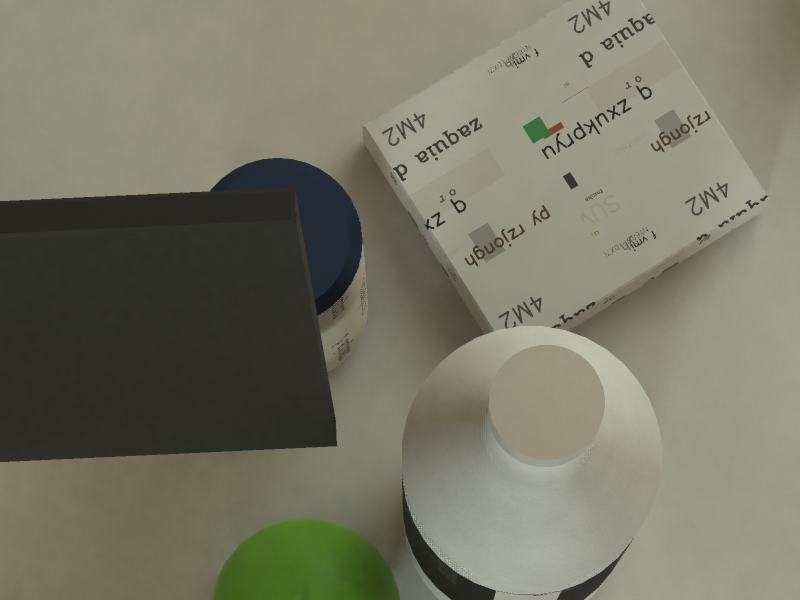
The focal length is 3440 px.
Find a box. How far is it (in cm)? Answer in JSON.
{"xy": [564, 167], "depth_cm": 117.6}
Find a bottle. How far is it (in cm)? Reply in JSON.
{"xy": [527, 467], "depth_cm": 91.2}
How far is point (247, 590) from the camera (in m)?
1.127
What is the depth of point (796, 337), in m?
1.194
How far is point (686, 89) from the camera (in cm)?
118.0
